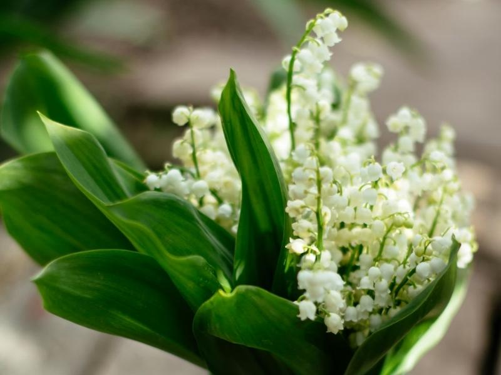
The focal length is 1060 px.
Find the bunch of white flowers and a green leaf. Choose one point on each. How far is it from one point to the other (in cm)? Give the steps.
Bunch of white flowers: pixel (339, 187), depth: about 39.3 cm
Green leaf: pixel (255, 190), depth: about 40.0 cm
Offset in the image plane: about 3.1 cm
Depth offset = 40.0 - 39.3 = 0.7 cm
Total distance = sqrt(offset in the image plane^2 + depth offset^2) = sqrt(3.1^2 + 0.7^2) = 3.2 cm
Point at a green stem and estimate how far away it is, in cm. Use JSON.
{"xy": [290, 80], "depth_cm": 40.4}
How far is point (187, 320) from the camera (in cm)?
41.8
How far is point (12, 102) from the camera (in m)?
0.48
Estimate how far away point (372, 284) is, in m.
0.39
